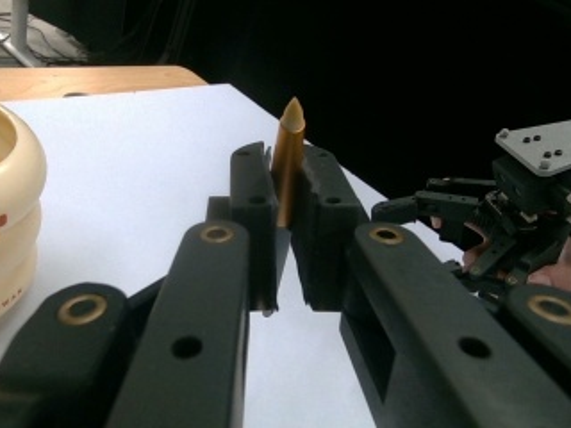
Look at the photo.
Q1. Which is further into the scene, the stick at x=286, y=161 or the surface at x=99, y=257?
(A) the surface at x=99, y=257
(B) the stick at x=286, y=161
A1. (A) the surface at x=99, y=257

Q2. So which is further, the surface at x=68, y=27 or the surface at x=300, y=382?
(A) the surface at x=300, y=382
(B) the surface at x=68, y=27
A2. (B) the surface at x=68, y=27

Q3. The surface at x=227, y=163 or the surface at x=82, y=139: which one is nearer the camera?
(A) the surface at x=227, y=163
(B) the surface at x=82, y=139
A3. (B) the surface at x=82, y=139

